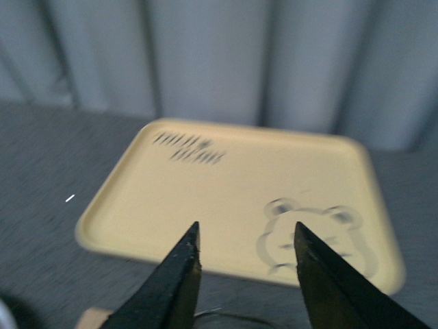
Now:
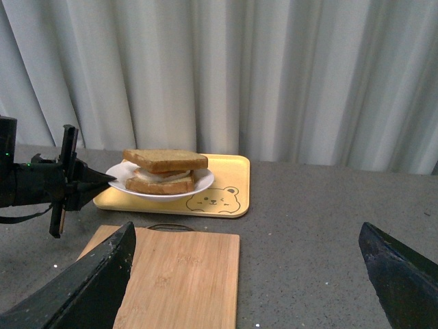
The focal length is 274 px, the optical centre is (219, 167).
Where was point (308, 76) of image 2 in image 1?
out of view
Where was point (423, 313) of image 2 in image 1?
on the gripper
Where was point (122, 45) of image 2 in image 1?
out of view
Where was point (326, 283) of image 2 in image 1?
out of view
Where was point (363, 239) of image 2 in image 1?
on the gripper
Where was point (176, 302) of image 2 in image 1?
out of view
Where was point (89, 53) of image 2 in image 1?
out of view
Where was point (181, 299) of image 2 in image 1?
out of view
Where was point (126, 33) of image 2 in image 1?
out of view
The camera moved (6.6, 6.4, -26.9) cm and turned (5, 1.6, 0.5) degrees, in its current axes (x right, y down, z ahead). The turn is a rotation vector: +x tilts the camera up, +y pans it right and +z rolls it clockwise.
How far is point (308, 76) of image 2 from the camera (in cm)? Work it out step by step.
Same point in image 1: out of view, so can't triangulate
Depth ≈ 63.3 cm
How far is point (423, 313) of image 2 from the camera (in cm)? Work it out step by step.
Same point in image 1: it moves with the camera, so can't triangulate
Depth ≈ 7.2 cm
